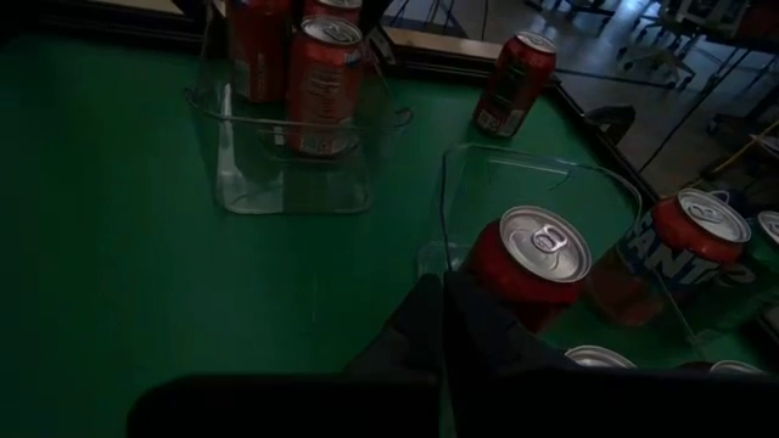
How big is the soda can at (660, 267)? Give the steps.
True span ≈ 13.0 cm
Opposite edges: (610, 318), (725, 203)
Apparent span = √((725 − 610)² + (318 − 203)²) = 163 px
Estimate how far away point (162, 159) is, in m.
0.371
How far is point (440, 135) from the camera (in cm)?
51.0
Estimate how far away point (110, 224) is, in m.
0.312
